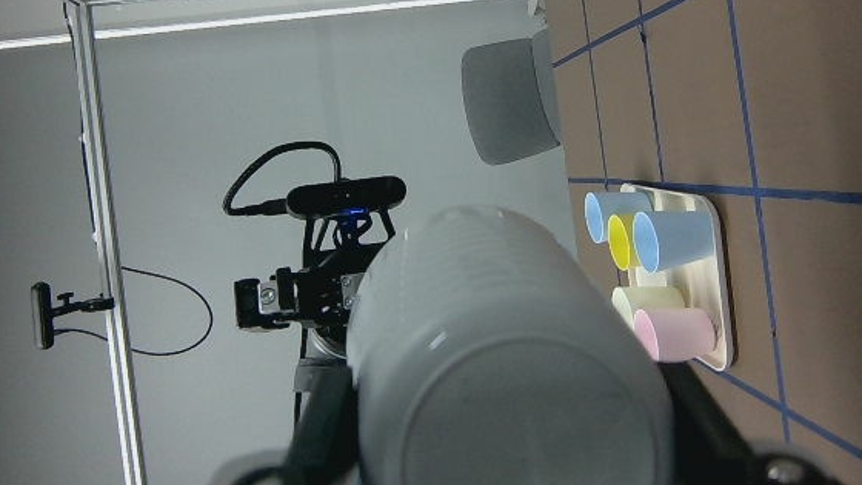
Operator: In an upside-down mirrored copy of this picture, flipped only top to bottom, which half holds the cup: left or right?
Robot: right
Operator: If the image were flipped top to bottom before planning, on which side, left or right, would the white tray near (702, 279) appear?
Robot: right
